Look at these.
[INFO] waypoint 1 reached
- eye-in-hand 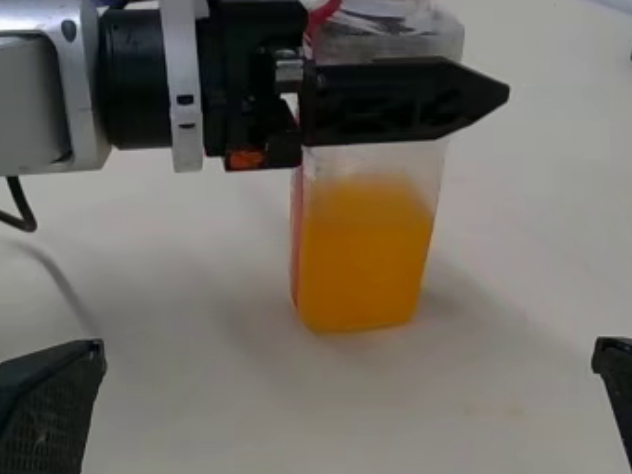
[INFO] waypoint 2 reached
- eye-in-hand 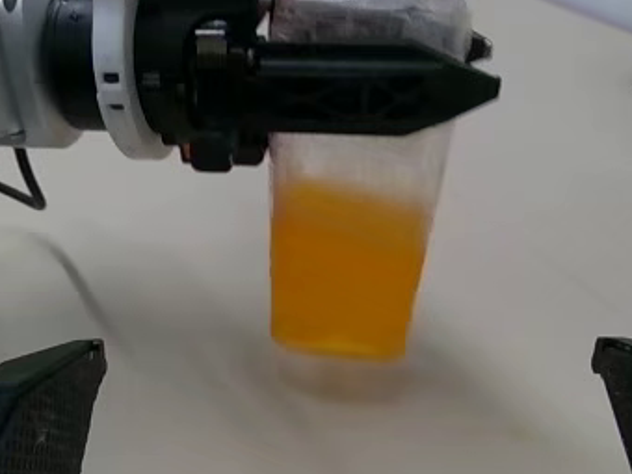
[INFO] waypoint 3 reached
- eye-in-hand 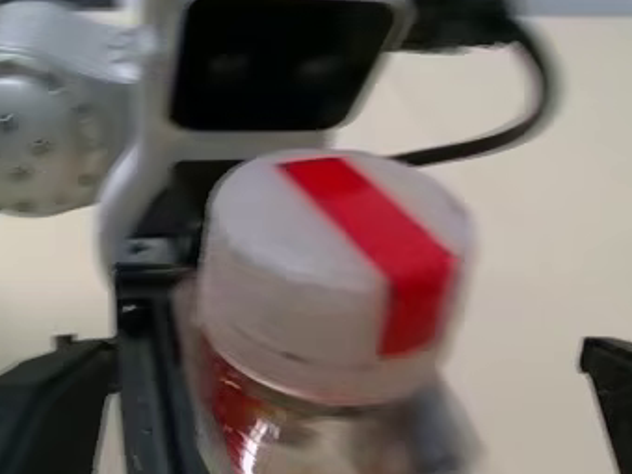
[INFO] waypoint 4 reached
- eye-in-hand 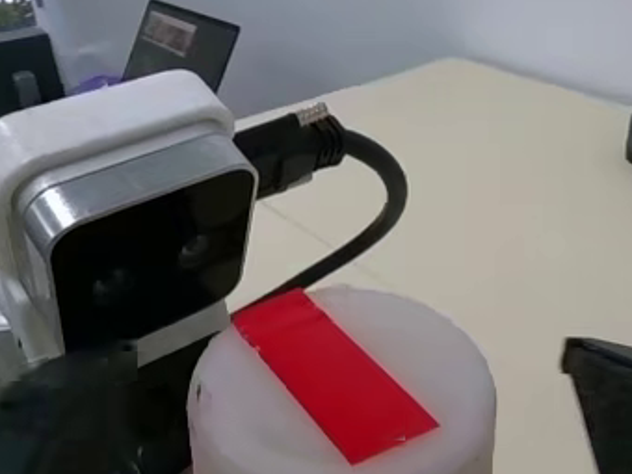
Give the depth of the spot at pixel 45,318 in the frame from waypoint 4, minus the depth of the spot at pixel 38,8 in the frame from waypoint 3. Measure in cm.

-10.0

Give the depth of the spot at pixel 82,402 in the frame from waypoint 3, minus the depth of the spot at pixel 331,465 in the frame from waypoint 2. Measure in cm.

-18.0

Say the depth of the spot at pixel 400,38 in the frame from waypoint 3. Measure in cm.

15.1

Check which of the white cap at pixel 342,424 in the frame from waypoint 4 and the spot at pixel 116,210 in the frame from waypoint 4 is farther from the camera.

spot at pixel 116,210 in the frame from waypoint 4

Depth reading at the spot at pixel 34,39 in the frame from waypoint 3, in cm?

22.0

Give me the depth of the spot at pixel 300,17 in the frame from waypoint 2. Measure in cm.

22.3

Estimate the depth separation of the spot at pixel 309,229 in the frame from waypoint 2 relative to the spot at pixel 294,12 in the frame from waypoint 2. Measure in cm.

4.1

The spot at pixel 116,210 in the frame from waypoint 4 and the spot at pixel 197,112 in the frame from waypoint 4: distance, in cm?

2.8

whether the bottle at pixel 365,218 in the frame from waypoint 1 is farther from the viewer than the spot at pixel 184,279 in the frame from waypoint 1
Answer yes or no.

No

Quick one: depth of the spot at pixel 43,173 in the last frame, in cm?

12.2

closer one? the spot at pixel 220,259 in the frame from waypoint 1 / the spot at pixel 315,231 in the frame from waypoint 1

spot at pixel 315,231 in the frame from waypoint 1

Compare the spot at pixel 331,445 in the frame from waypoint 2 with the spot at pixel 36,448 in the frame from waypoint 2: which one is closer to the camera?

spot at pixel 36,448 in the frame from waypoint 2

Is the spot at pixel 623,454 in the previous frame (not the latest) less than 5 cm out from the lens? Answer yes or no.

No

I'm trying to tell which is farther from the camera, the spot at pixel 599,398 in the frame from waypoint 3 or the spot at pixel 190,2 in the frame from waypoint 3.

spot at pixel 190,2 in the frame from waypoint 3

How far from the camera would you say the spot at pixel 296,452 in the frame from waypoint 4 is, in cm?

8.5

